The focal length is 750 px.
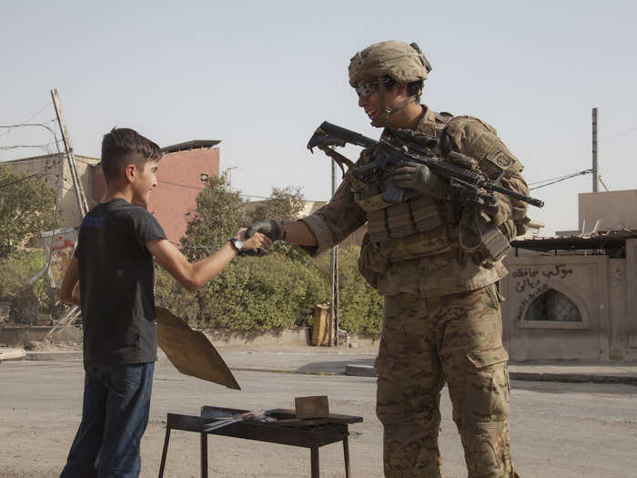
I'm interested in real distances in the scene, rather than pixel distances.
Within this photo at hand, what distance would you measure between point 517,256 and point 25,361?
12.3m

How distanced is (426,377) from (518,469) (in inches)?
103

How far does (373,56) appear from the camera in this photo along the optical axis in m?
3.46

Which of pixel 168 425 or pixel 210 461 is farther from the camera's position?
pixel 210 461

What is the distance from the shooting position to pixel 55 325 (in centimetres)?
2275

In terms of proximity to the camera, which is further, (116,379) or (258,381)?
(258,381)

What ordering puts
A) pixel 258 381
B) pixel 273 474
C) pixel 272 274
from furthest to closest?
pixel 272 274 > pixel 258 381 > pixel 273 474

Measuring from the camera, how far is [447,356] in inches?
129

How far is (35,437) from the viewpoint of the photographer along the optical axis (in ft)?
21.9

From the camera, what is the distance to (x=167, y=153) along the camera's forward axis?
3603cm

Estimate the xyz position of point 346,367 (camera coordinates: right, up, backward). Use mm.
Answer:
(576, -2665, -15562)

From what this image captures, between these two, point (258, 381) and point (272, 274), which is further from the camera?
point (272, 274)

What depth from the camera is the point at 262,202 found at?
36.4m

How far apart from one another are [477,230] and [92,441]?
188 cm

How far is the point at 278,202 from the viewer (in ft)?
117

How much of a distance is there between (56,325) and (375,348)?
472 inches

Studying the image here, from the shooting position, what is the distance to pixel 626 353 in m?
15.9

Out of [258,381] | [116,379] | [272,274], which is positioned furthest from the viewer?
[272,274]

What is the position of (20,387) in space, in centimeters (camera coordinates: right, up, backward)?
(-455, -227, -1145)

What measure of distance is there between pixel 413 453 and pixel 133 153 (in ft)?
5.93

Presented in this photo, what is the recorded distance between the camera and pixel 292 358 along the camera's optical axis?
20.7m

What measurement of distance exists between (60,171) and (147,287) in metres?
29.6

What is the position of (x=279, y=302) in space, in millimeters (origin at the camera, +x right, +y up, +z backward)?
(-1455, -2396, -28188)
